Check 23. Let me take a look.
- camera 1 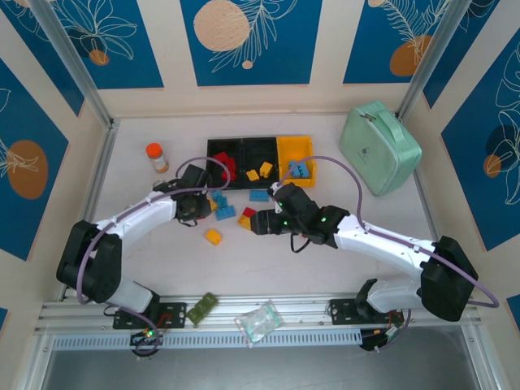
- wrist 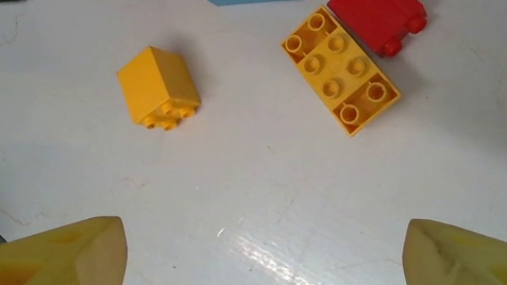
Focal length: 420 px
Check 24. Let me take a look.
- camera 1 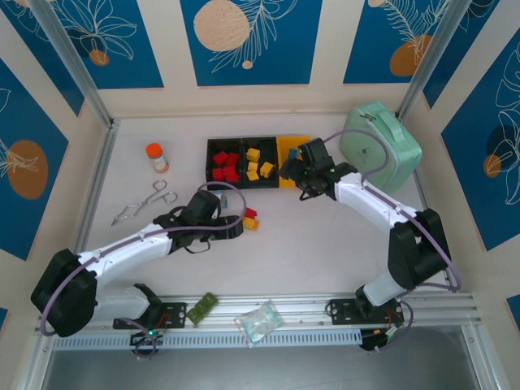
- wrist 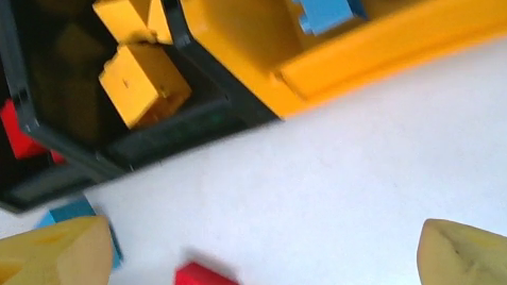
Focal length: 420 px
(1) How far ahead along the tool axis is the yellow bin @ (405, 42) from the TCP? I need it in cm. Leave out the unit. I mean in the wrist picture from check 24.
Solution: 8.3
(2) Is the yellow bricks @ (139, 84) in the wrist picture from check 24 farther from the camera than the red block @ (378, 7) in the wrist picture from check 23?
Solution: Yes.
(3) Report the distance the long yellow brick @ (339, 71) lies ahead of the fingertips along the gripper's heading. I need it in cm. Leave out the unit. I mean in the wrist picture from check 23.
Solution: 12.1
